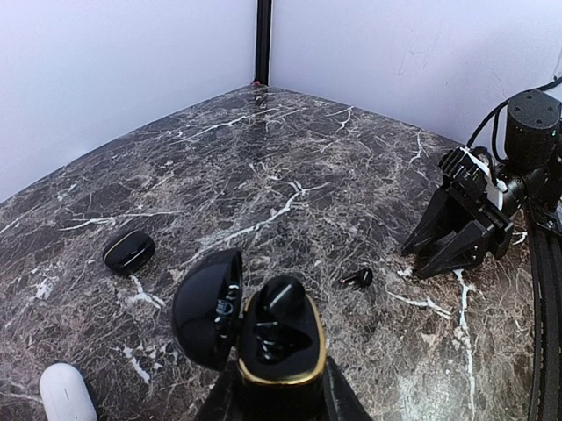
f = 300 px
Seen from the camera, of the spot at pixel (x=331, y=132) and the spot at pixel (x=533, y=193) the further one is the spot at pixel (x=331, y=132).
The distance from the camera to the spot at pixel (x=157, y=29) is 50.8cm.
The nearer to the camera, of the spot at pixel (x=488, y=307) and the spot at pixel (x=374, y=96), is the spot at pixel (x=488, y=307).
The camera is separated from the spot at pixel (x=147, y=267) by 28.2cm.
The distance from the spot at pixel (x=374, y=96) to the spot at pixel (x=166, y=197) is 59.3cm.
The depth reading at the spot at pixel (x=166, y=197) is 37.2cm.
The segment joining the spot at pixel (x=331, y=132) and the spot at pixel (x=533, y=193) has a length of 37.6cm.
